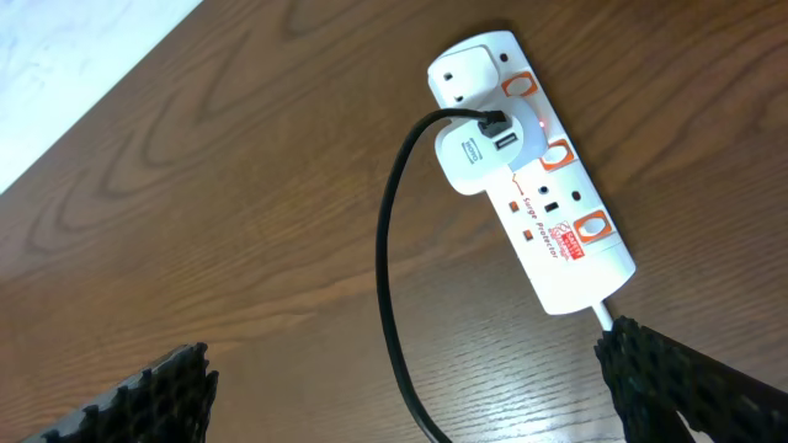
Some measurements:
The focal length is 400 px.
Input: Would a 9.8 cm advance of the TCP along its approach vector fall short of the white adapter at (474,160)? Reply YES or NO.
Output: YES.
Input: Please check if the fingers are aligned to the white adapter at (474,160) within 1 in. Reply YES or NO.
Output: NO.
